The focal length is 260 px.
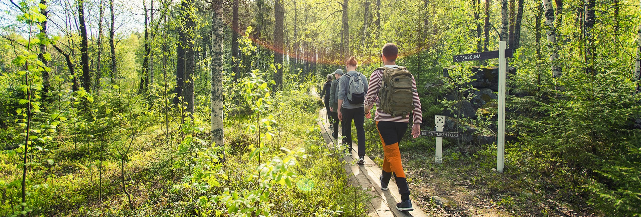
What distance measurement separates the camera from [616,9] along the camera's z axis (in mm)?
5273

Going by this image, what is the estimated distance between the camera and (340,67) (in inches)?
972

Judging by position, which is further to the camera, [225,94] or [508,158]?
[225,94]

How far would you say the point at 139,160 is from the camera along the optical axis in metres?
4.84

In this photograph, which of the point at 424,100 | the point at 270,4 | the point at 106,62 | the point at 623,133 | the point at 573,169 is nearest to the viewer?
the point at 623,133

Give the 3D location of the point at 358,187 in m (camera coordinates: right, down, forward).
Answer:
(0.51, 1.07, 3.55)

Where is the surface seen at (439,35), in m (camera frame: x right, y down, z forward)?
(3.30, -2.01, 7.25)

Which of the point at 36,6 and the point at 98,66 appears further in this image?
the point at 98,66

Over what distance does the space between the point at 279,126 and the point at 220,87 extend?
2442 millimetres

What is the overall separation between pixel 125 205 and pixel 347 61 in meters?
4.15

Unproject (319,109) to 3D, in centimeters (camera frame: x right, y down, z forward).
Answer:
(-7, 5, 1478)

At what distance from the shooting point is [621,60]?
393 cm

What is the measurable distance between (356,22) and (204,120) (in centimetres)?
2076

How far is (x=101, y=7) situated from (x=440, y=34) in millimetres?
13108

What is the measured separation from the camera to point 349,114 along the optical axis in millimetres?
5031

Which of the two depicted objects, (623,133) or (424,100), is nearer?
(623,133)

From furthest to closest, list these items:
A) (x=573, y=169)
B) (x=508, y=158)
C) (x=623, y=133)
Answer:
(x=508, y=158) > (x=573, y=169) > (x=623, y=133)

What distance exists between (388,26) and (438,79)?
16.5ft

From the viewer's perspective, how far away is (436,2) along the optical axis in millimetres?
15539

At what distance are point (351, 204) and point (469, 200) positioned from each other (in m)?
1.97

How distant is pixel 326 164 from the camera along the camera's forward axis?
4582mm

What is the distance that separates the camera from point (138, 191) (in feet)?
12.6

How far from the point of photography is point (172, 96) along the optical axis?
6.27 metres
